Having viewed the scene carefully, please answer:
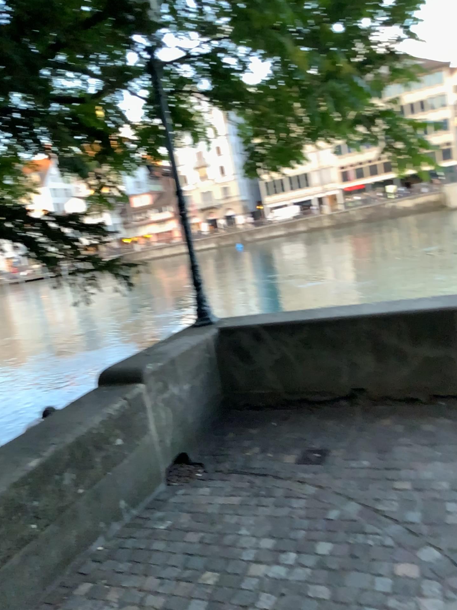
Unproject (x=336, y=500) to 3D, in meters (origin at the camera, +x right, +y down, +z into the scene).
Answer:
(0.60, 1.09, 2.83)

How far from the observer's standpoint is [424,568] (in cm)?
218

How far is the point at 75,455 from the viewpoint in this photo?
9.06 feet

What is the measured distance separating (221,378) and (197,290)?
0.85 metres

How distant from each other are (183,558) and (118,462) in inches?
29.7

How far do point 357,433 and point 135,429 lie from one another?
61.2 inches

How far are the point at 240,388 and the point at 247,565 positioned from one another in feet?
7.11

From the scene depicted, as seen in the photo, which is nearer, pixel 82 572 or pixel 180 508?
pixel 82 572

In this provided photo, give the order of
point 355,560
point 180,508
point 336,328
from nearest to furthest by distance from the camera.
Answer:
point 355,560 < point 180,508 < point 336,328

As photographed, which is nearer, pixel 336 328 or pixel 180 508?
pixel 180 508

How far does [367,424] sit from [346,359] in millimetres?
558

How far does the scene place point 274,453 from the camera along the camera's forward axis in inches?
142

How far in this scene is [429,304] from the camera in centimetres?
376

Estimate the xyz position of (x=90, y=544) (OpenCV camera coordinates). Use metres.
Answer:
(-0.75, 1.30, 2.77)

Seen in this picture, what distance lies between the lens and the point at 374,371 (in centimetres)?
398

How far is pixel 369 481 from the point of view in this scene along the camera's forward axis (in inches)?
116

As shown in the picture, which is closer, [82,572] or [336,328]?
[82,572]

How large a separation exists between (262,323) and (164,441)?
1340mm

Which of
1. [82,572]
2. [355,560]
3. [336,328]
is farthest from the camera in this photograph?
[336,328]

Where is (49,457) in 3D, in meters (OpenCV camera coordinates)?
(-0.91, 0.78, 2.58)

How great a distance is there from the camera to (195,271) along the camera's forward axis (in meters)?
4.70

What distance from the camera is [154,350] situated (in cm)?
392

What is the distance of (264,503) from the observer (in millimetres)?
2970
